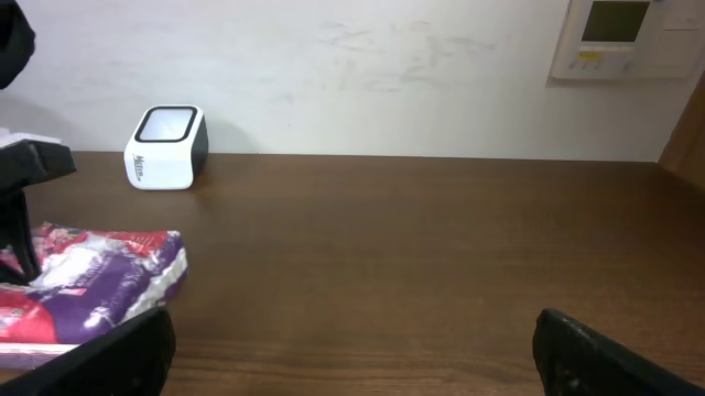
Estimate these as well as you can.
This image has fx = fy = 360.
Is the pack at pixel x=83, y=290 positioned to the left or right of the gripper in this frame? Left.
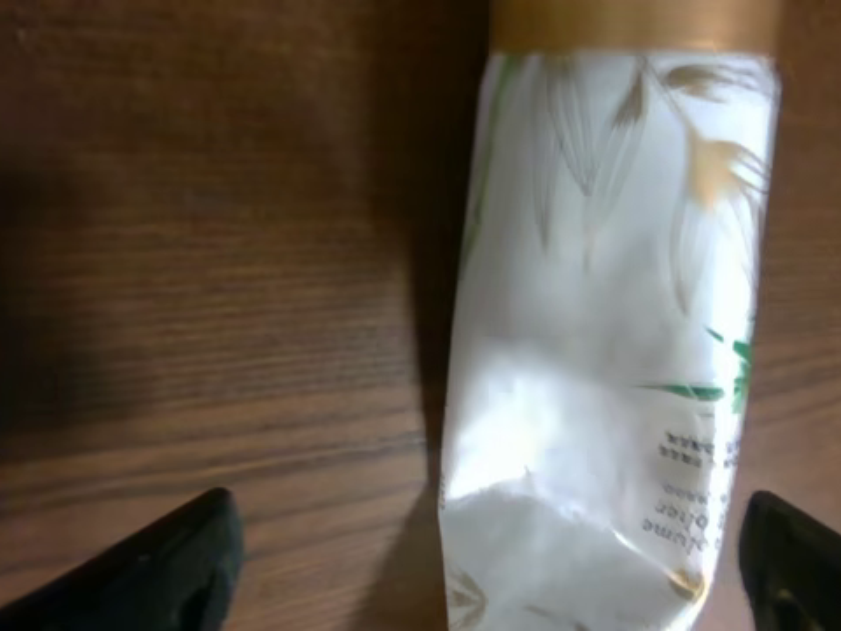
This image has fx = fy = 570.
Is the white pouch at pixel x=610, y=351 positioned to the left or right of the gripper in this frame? Right.
